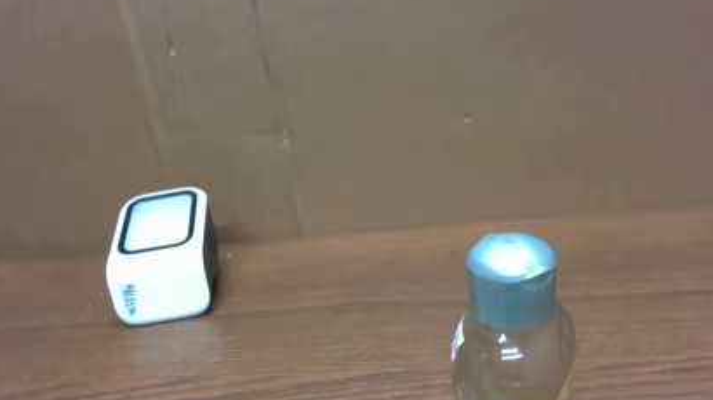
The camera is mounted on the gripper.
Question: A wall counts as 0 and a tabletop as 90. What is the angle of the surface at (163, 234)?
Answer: 70°

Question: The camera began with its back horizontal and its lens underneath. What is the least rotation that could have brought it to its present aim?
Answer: 70°

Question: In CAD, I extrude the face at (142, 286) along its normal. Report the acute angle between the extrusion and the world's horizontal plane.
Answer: 10°

